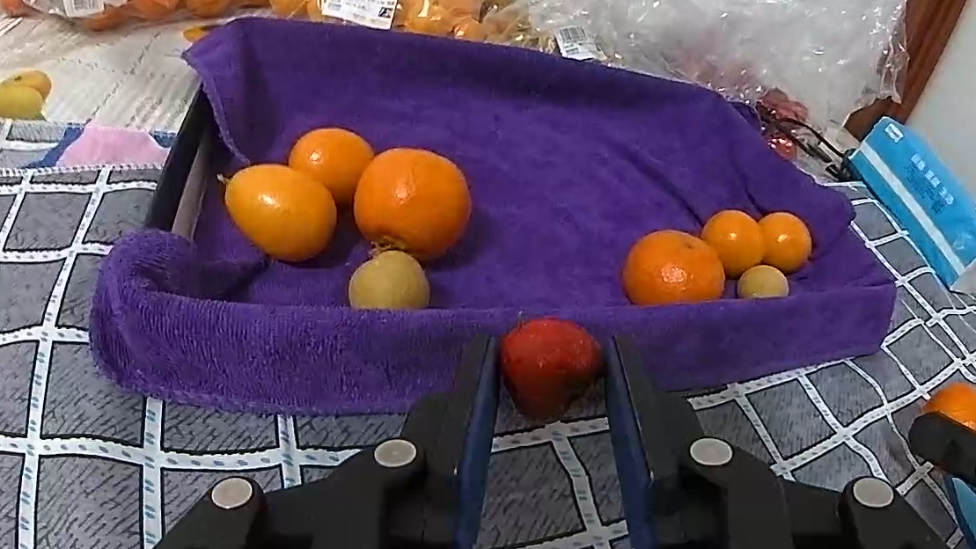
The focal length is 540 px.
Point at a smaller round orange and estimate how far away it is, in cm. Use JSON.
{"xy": [786, 234], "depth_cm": 26.3}
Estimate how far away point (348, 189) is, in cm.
19.6
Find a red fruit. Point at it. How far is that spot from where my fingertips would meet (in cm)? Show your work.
Where the fingertips would meet: at (548, 354), depth ≈ 13.1 cm
Red fruit: at (551, 357), depth ≈ 11.2 cm
Ahead = object depth − fingertip depth = 11.2 − 13.1 = -1.9 cm
Right of the fingertips ≈ 0.1 cm
Down from the fingertips ≈ -0.4 cm
Distance = √(ahead² + right² + down²) = √((-1.9)² + 0.1² + (-0.4)²) = 1.9 cm
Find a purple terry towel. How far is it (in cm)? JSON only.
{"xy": [576, 159], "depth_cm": 30.1}
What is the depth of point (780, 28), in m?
0.376
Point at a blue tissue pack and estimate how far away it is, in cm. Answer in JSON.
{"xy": [898, 167], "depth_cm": 38.7}
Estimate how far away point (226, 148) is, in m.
0.193
